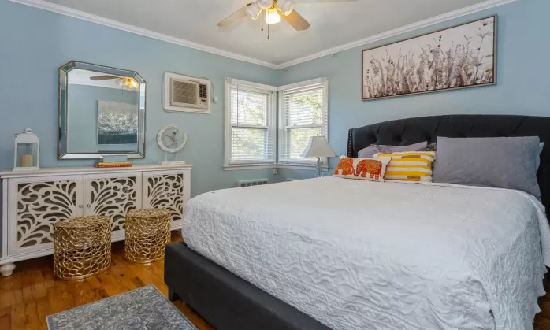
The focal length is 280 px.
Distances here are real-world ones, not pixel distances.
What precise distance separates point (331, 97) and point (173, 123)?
2065 millimetres

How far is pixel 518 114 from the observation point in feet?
7.89

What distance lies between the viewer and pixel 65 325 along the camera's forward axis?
165cm

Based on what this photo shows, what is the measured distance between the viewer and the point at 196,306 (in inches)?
63.7

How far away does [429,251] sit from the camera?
0.84m

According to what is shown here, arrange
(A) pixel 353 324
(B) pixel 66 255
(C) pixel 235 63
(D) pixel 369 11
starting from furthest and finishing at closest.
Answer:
(C) pixel 235 63 > (D) pixel 369 11 > (B) pixel 66 255 > (A) pixel 353 324

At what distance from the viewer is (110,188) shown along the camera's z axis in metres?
2.78

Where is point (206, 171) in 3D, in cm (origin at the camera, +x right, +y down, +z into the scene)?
(-92, 9, 381)

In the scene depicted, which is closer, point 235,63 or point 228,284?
point 228,284

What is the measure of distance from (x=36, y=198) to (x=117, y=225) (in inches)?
26.7

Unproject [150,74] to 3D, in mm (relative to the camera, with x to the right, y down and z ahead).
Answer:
(-1441, -1047, 3312)

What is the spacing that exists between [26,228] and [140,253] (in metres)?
0.90

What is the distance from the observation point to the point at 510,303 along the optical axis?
853 millimetres

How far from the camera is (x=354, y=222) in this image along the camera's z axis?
111 cm

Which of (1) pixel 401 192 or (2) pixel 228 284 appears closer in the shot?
(2) pixel 228 284

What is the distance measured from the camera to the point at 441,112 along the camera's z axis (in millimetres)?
2862

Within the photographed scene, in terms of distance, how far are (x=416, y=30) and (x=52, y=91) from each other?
3.72 m

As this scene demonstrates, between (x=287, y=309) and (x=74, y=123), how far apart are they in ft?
9.31

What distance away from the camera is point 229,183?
406 cm

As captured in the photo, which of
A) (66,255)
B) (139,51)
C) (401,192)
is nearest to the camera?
(401,192)

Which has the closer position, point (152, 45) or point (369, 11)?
point (369, 11)

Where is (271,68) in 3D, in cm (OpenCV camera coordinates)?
(-5, -154, 452)

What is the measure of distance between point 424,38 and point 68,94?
3632 millimetres
